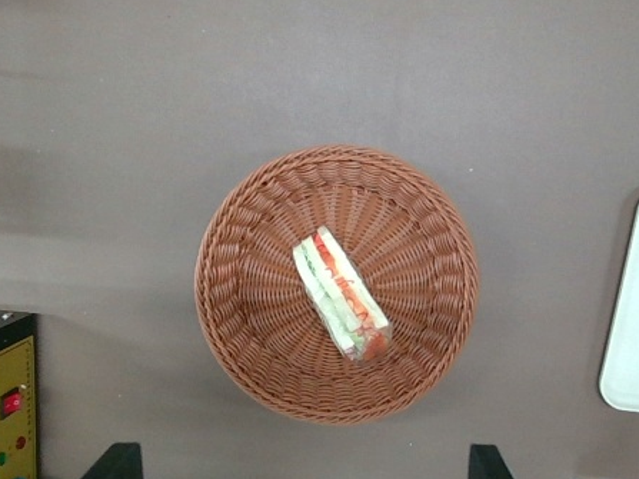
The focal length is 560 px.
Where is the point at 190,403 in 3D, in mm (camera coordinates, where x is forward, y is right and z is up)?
(650, -151, -194)

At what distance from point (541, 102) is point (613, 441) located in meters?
0.41

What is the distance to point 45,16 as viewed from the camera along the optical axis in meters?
0.61

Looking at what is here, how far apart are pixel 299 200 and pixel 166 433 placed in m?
0.32

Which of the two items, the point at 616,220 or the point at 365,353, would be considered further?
the point at 616,220

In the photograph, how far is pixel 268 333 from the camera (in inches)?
24.49

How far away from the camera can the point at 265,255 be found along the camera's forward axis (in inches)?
24.26

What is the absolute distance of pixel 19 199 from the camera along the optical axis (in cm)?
63.2

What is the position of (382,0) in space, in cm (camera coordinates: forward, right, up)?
(59.0, 6.6, 24.8)

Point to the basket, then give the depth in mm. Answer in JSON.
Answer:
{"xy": [248, 310], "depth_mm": 621}

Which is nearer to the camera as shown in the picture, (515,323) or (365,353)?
(365,353)

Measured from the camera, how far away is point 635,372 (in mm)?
618

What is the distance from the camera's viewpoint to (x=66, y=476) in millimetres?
667

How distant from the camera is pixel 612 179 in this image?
59.7 centimetres

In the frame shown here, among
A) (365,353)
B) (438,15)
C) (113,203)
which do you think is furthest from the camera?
(113,203)

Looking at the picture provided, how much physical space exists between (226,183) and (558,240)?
374mm

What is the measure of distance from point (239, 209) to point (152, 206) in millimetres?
113

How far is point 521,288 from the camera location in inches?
24.24
